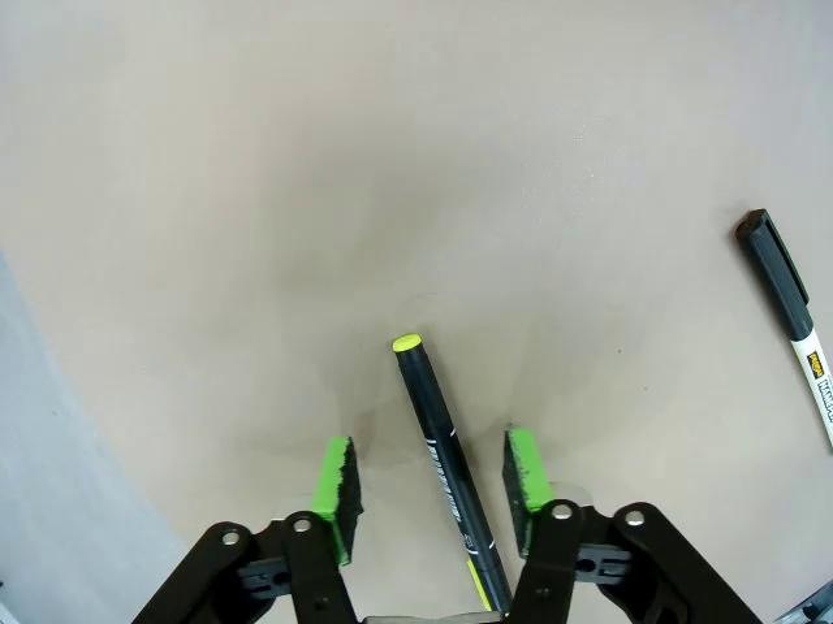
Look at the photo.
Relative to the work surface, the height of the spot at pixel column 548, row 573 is 3.0 in.
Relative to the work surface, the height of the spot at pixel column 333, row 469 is 1.3 in.
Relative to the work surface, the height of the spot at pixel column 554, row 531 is 2.5 in.
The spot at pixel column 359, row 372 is 0.0 in above the work surface.
